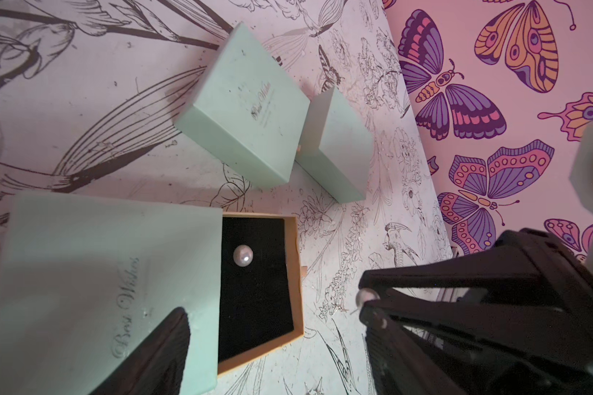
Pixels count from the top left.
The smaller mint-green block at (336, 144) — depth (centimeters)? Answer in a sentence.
Looking through the camera, the smaller mint-green block at (336, 144) is about 25.6 centimeters away.

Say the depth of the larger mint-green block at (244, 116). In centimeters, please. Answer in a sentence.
From where the picture was taken, the larger mint-green block at (244, 116) is about 17.9 centimeters away.

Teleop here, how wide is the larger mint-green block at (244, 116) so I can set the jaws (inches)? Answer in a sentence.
The width of the larger mint-green block at (244, 116) is 3.5 inches.

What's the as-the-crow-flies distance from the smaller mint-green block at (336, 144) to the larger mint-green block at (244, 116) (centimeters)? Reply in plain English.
Straight-line distance, the smaller mint-green block at (336, 144) to the larger mint-green block at (244, 116): 11.5 centimeters.

